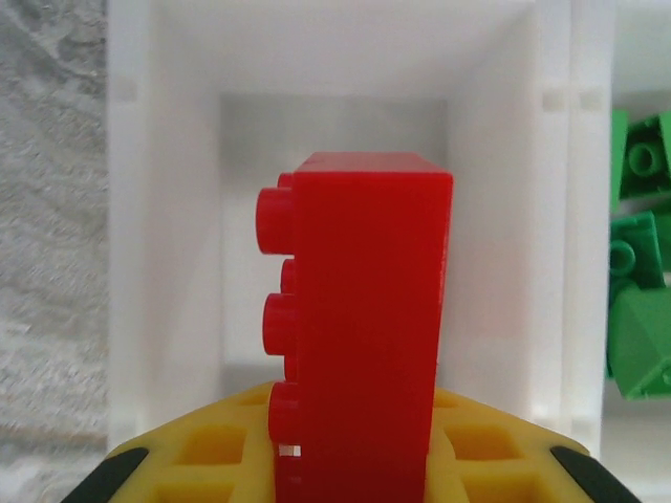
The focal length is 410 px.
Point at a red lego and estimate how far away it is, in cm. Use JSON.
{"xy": [352, 322], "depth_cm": 5.7}
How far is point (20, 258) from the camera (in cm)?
17.9
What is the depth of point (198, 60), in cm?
13.6
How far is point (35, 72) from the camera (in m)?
0.177
